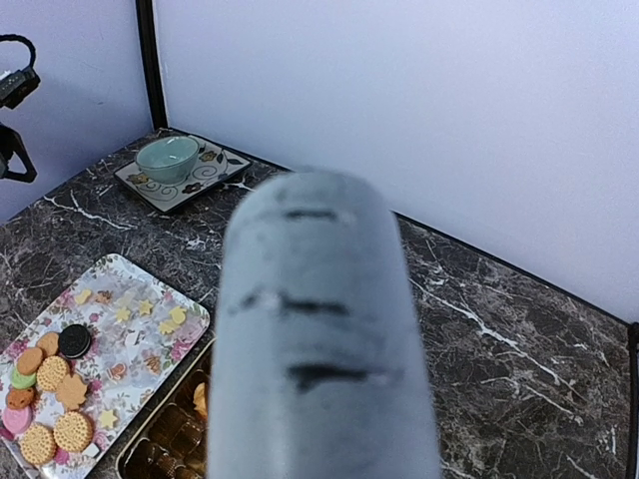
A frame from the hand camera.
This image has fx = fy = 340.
> Which is farther out, the spot at (x=359, y=161) or the spot at (x=567, y=134)? Reply in plain English.
The spot at (x=359, y=161) lies farther out.
> hey which is further back, the spot at (x=101, y=55) or the spot at (x=582, y=328)
Reply in plain English.
The farther one is the spot at (x=101, y=55).
> Say the depth of the spot at (x=462, y=307). Reply in plain English.
About 43.5 cm.
> Can you measure the spot at (x=101, y=55) to the spot at (x=183, y=129)? Reply in plain English.
~28.9 cm
> Using depth, how far is the spot at (x=359, y=161) from the spot at (x=462, y=307)? Reply in plain English.
About 30.4 cm, straight-line.
